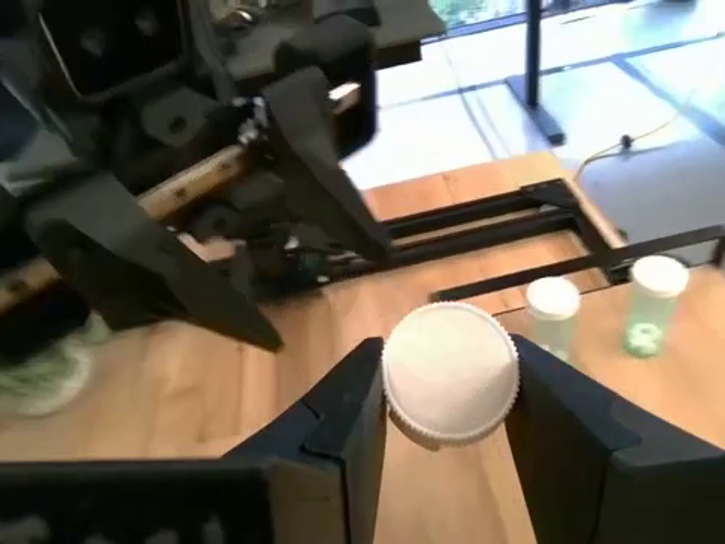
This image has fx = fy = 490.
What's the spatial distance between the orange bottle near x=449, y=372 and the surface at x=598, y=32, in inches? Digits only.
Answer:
147.9
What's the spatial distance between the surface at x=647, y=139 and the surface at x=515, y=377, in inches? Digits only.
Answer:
99.5
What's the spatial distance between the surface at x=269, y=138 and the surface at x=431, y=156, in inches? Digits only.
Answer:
91.4
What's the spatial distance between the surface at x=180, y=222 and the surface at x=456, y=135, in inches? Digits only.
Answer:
99.0
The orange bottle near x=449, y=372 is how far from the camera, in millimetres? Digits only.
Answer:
90
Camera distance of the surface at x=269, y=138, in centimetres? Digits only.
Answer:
19.0
